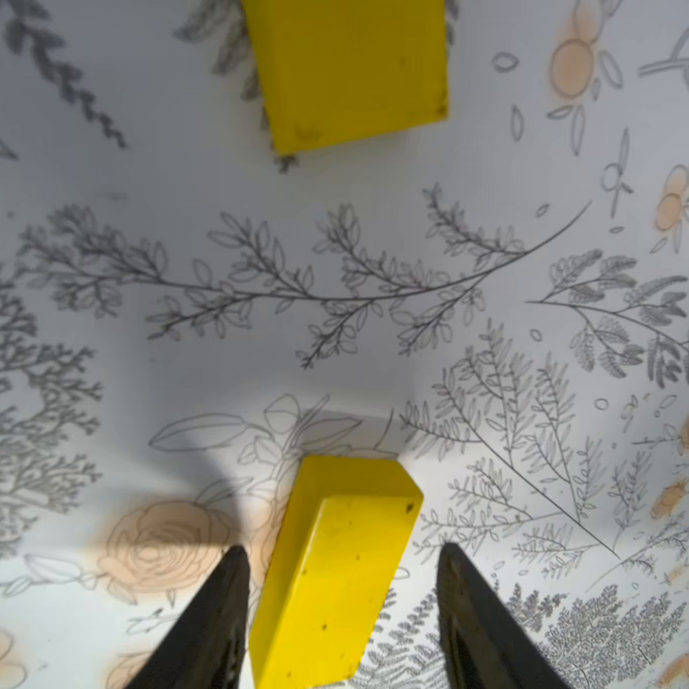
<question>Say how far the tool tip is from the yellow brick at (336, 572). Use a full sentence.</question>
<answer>Distance from the claw tips to the yellow brick at (336, 572) is estimated at 0.003 m.</answer>
